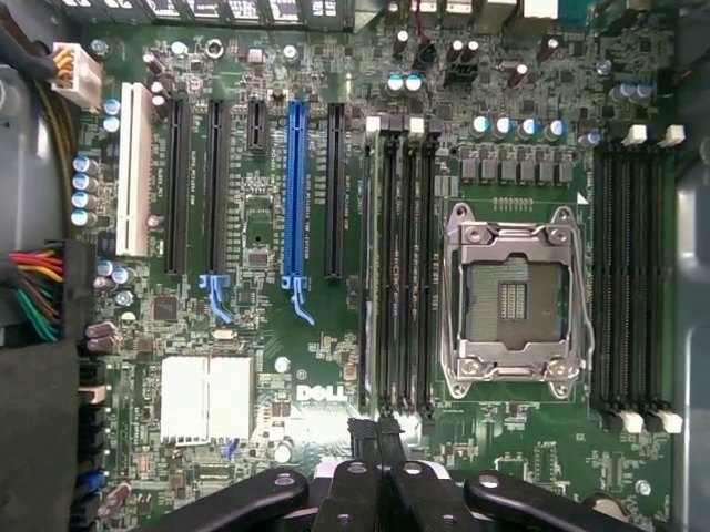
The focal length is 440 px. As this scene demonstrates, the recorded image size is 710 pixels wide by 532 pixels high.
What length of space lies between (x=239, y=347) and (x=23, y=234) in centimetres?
11.2

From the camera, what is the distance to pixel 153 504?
0.226m

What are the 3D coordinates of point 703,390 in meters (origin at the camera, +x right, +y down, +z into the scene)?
(0.178, 0.061, 0.220)

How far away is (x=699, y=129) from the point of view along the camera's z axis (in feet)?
0.733

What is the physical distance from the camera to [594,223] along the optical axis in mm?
235

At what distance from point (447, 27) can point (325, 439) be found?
22.9cm

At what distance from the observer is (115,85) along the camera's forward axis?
228 mm

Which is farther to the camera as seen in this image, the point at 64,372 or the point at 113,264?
the point at 113,264

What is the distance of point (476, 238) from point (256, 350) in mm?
128

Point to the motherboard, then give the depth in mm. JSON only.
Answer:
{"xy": [267, 366], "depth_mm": 228}

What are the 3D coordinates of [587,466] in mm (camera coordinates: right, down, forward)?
(126, 105, 233)

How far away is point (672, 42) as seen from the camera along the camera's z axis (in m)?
0.241

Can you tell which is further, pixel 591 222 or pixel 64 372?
pixel 591 222

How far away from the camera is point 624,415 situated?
0.723 feet

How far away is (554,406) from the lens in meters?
0.233

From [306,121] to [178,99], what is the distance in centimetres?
6.6

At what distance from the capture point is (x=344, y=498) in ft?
0.283
